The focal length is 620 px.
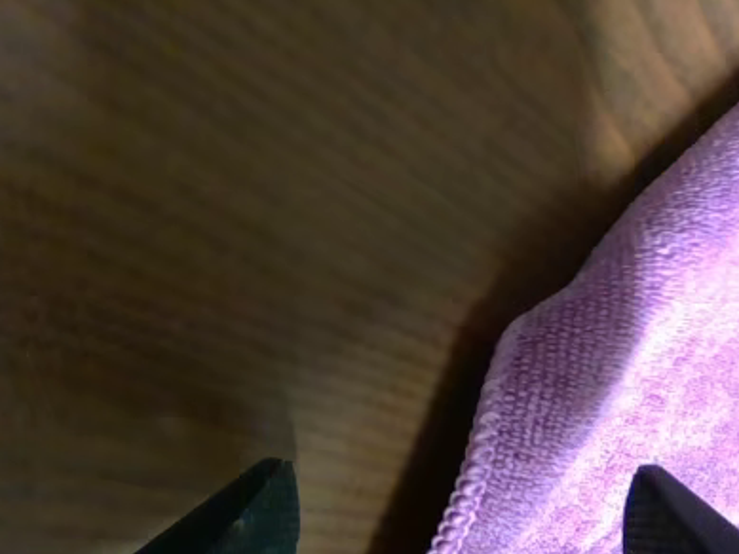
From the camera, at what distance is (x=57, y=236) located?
3.15 inches

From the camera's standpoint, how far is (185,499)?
0.10 m

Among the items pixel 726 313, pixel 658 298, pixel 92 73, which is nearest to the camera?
pixel 92 73

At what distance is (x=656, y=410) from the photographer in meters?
0.15

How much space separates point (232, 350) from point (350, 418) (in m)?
0.03

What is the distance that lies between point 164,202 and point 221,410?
3.3 cm

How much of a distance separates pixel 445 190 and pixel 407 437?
0.05m

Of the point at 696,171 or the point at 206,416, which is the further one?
the point at 696,171

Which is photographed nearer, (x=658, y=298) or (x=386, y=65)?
(x=386, y=65)

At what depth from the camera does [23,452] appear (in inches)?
3.39

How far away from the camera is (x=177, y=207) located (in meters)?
0.09

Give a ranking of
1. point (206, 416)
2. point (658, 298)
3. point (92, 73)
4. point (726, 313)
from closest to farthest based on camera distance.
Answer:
point (92, 73) < point (206, 416) < point (658, 298) < point (726, 313)

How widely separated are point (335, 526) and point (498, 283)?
0.06 metres

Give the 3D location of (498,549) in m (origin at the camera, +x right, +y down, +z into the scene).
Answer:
(0.025, 0.054, 0.119)

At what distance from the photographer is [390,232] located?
10.2cm

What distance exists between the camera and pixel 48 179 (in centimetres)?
7.8

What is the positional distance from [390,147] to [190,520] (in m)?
0.06

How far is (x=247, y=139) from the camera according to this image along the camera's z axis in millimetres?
87

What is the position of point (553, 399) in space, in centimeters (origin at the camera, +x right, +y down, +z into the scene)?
(3.5, 2.3, 11.2)

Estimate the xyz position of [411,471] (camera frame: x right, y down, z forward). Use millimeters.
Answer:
(8, 38, 121)

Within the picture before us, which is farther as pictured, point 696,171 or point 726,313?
point 726,313

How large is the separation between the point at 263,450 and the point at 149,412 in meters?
0.02

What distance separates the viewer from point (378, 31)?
3.57 inches
